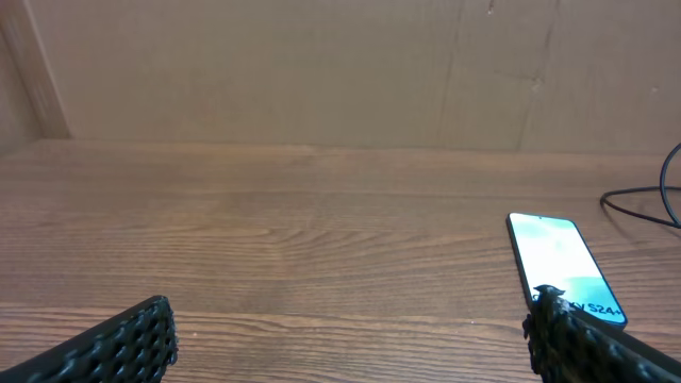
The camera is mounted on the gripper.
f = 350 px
Let me know how far beyond the surface at column 99, row 365 the surface at column 30, row 92 sits along the viewing direction.
(a) 12.1 centimetres
(b) 51.7 centimetres
(c) 19.6 centimetres
(d) 31.9 centimetres
(b)
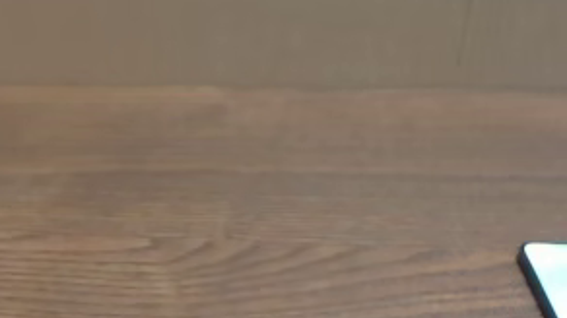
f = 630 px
Let me know how far beyond the surface at column 511, row 253 the surface at column 274, row 0 sits along the viewing direction.
(a) 10.6 centimetres
(b) 17.7 centimetres
(c) 6.3 centimetres
(d) 29.6 centimetres
(b)
